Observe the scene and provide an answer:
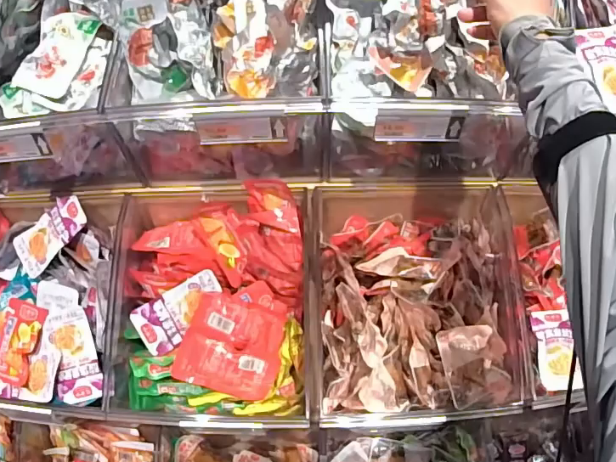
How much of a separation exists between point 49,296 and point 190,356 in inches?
8.33

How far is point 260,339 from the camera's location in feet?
2.088

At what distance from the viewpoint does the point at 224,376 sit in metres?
0.607

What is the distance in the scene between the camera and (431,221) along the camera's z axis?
0.710 meters

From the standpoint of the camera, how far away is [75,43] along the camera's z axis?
56.3 cm

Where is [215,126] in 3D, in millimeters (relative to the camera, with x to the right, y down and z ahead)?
(-96, -110, 534)

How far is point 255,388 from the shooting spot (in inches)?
24.46

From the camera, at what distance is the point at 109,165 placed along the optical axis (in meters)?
0.698

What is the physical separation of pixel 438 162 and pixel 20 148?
0.558m

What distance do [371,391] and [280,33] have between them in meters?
0.425

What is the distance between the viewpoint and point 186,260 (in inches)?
25.80

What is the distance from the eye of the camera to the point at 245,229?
0.673 m

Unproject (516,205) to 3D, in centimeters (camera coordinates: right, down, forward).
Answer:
(27.9, -3.4, 66.1)

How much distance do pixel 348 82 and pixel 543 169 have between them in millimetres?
268

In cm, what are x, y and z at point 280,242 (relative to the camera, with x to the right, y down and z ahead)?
(-3.4, 1.4, 65.1)

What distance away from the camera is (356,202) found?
704mm
